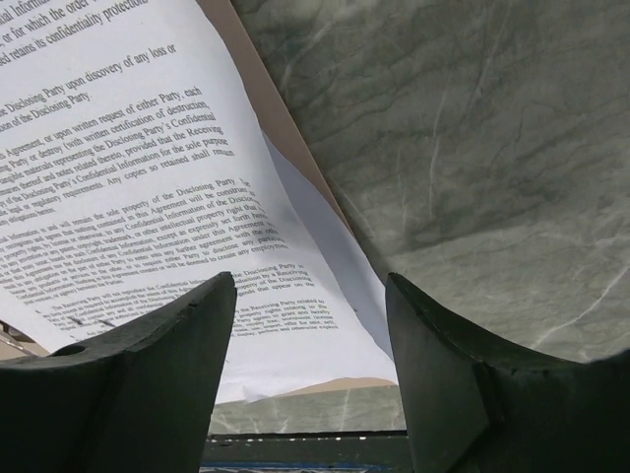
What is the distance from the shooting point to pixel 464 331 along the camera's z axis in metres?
0.088

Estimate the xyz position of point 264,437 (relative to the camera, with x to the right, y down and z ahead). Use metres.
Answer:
(-0.051, 0.175, 0.333)

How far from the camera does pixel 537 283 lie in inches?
6.48

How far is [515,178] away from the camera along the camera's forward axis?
0.131 m

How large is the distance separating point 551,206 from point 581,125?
3.1cm

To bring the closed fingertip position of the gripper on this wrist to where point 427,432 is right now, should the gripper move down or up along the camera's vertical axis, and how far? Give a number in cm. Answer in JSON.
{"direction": "down", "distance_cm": 2.7}

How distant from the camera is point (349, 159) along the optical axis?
132mm

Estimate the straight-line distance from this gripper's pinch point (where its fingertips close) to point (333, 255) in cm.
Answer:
2.1

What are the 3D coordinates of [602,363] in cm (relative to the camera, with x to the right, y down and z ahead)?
(2.8, 1.3, 3.8)

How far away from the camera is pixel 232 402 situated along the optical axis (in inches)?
11.41

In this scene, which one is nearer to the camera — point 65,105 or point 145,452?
point 145,452

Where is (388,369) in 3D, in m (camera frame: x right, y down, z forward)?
(0.038, 0.078, 0.225)

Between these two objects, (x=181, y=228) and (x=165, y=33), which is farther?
(x=181, y=228)

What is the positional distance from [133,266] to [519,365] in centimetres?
17.3

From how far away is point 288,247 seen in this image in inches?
6.49

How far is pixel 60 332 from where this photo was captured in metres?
0.237

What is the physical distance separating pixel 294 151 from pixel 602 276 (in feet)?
0.445

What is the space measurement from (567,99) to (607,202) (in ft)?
0.150

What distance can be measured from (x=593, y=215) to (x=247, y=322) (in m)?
0.163

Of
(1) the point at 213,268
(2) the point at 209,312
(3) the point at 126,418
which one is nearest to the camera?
(3) the point at 126,418

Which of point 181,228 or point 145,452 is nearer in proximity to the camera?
point 145,452

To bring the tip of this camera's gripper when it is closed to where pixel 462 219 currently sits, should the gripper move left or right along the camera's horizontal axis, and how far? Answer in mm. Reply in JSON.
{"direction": "right", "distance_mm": 57}

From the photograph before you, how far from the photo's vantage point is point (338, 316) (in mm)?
195

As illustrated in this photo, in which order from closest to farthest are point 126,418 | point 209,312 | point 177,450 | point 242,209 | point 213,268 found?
point 126,418 < point 177,450 < point 209,312 < point 242,209 < point 213,268

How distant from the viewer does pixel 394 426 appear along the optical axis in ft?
0.939

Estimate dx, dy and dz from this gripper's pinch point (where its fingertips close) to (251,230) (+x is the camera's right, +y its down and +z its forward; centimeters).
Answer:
(-2.4, -2.0, 1.1)

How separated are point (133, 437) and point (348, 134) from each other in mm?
99
